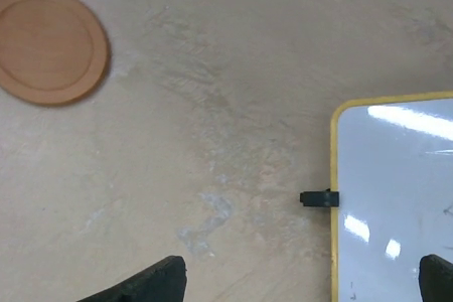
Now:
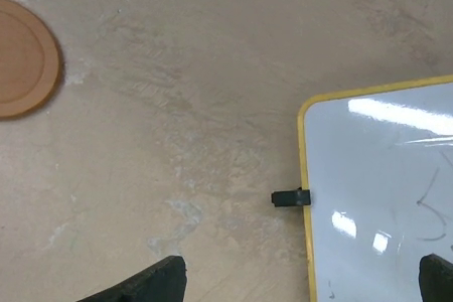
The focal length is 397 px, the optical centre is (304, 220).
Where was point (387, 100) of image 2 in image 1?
[420, 109]
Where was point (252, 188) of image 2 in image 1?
[281, 187]
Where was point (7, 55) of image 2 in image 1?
[59, 46]
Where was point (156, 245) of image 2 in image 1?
[186, 235]
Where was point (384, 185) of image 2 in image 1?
[412, 192]
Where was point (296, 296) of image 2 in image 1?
[317, 295]
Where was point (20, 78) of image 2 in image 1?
[70, 67]
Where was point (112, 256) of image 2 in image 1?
[143, 243]
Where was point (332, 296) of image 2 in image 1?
[353, 297]
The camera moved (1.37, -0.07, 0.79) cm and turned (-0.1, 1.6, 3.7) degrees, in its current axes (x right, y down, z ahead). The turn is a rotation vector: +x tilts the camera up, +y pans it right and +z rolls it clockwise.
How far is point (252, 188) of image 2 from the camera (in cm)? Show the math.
Same point in image 1: (281, 187)
Lens distortion: small
With the camera's turn undone = (281, 187) rotated by (0.1, -1.6, -3.7) degrees = (268, 188)
Parallax in x = 268 − 252 = 16 px
Pixels from centre = 268 − 304 = -36 px
Depth = (focal length × move right − pixels from centre × move ahead) / parallax = (397 × 1.37 − (-36) × 0.79) / 16 = (543.89 − (-28.44)) / 16 = 572.33 / 16 = 35.8 cm
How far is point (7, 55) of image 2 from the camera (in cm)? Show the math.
Same point in image 1: (59, 46)
Lens distortion: too large to triangulate
Estimated depth ≈ 29.2 cm
